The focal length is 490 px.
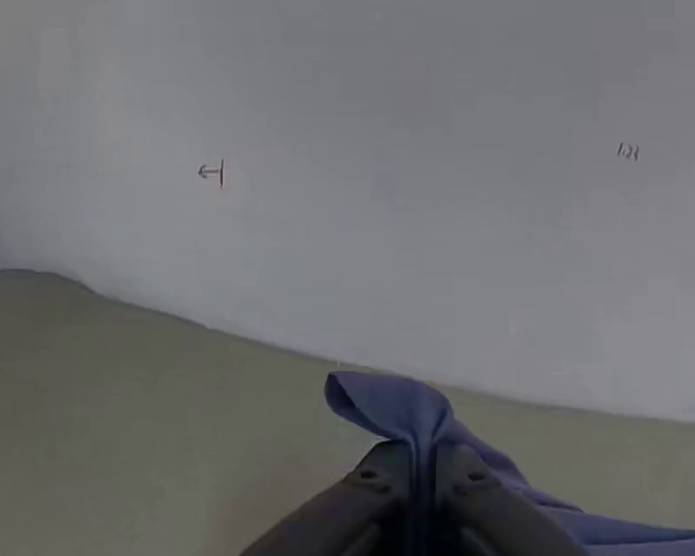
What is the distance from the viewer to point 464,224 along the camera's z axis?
75.8cm

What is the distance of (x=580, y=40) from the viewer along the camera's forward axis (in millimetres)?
611

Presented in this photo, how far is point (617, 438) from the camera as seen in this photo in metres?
0.766

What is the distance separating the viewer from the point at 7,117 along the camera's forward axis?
78.6 cm

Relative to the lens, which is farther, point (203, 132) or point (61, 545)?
point (203, 132)

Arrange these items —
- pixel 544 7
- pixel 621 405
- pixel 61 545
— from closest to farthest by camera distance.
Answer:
pixel 61 545, pixel 544 7, pixel 621 405

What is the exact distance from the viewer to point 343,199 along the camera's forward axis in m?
0.766

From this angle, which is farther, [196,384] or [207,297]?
[207,297]

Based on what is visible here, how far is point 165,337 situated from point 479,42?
691 mm

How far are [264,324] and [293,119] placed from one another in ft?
1.192

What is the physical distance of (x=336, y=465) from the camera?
2.089 ft

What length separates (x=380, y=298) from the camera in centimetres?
82.9

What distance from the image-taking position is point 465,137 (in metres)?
0.700

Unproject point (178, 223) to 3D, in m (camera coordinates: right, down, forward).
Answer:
(-0.293, -0.090, 0.822)

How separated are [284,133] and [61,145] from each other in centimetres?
43.6

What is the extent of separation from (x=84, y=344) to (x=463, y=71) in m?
0.723

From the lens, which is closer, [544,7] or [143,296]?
[544,7]

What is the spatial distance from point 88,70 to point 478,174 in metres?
0.680

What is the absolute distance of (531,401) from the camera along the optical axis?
2.893ft

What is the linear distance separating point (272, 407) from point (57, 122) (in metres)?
0.626

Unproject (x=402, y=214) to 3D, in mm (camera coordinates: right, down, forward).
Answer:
(85, -99, 764)

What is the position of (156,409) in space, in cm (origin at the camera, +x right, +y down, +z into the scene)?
(-27.3, 18.5, 65.6)

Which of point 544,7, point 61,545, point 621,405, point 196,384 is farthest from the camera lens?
point 621,405
